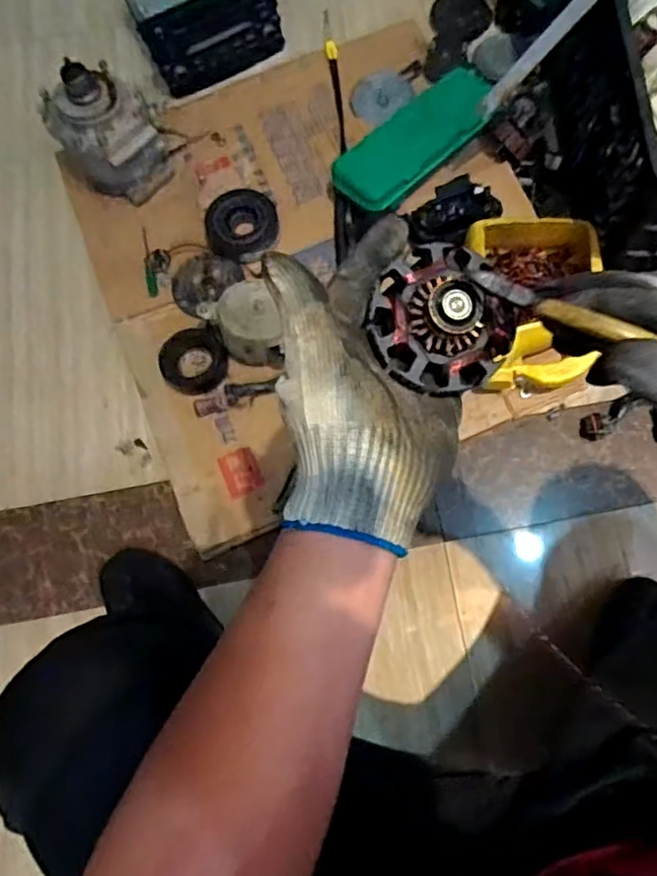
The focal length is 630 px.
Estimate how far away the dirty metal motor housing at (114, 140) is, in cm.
92.1
